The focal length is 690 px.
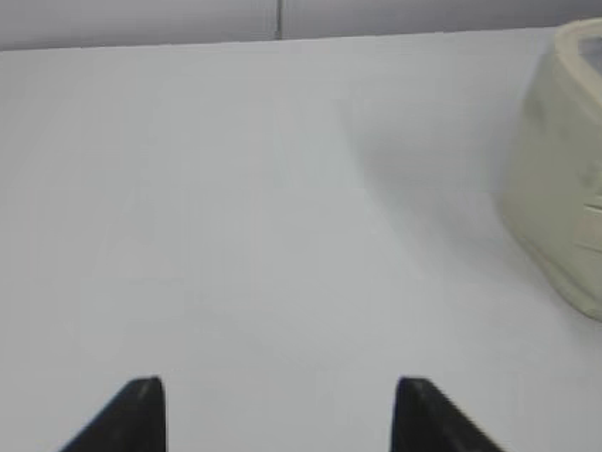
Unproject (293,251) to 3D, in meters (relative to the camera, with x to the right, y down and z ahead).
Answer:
(-0.005, 0.018, 0.490)

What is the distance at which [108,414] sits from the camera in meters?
0.100

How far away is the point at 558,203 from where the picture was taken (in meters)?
0.456

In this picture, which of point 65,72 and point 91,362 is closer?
point 91,362

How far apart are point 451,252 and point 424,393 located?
0.399 m

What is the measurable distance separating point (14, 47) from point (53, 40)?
38 millimetres

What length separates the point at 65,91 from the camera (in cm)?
61.8

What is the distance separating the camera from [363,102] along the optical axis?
634 millimetres

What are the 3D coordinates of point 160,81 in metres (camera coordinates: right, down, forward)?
(-0.129, -0.133, 0.638)

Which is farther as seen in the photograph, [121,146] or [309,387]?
[121,146]

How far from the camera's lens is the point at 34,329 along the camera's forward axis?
16.84 inches

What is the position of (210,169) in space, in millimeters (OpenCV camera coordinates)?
(-72, -45, 551)

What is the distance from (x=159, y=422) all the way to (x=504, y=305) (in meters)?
0.391

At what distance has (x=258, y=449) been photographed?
0.379 meters

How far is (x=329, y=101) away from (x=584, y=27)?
22.7 centimetres

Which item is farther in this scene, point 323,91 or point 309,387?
point 323,91

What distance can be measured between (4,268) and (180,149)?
17.2 cm

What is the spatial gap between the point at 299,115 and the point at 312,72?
7.3 centimetres

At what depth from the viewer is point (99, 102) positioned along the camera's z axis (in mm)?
608

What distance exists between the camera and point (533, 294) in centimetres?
47.6

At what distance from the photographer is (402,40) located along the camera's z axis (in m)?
0.719
